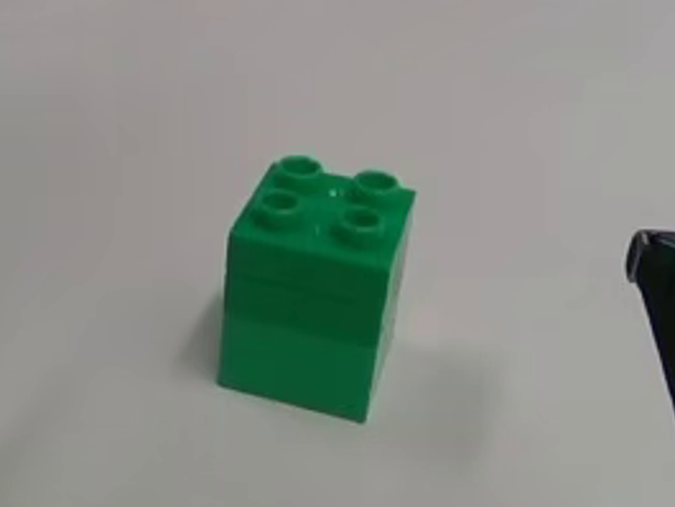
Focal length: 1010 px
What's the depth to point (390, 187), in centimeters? Roughly 20.5 centimeters.
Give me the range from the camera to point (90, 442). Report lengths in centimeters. 18.9 centimeters or so.
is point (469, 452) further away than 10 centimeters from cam Yes
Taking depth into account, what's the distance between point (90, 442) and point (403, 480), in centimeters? I get 5.9 centimeters.
